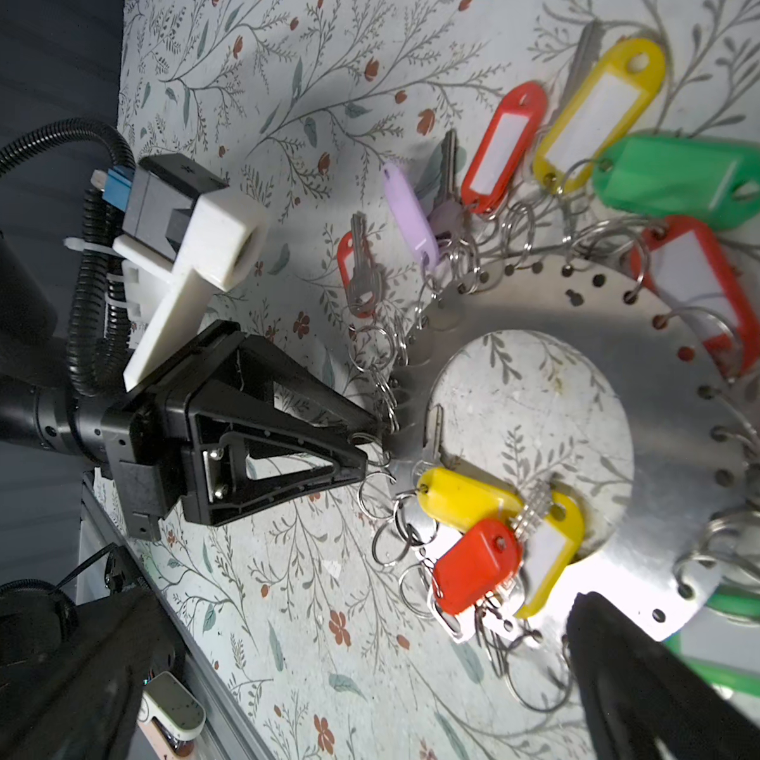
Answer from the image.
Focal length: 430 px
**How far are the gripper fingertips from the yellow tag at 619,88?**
Approx. 17.4 cm

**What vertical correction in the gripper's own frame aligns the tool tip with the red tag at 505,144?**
Up 8.7 cm

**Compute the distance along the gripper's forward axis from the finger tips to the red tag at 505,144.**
Approx. 13.0 cm

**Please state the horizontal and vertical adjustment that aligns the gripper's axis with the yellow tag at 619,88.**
Right 9.0 cm, up 10.3 cm

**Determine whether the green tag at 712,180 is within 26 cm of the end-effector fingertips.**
Yes

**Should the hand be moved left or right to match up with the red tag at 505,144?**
Right

